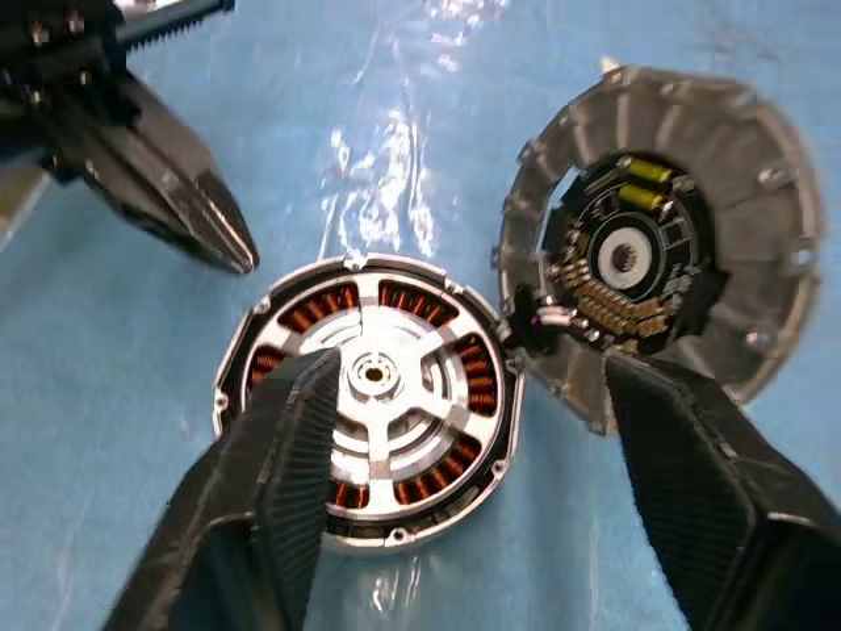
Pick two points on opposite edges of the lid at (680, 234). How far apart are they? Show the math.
Physical span ≈ 8.8 cm
Edges: (500, 273), (820, 205)
Apparent span = √((820 − 500)² + (273 − 205)²) = 327 px
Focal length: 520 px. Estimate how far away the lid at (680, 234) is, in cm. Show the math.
Depth = focal length × physical span ÷ apparent span = 520 × 8.8 ÷ 327 = 14.0 cm
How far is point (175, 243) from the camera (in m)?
0.156
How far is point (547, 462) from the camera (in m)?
0.190
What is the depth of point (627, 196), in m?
0.136
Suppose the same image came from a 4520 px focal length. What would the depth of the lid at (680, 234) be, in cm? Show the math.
Depth = focal length × physical span ÷ apparent span = 4520 × 8.8 ÷ 327 = 121.6 cm
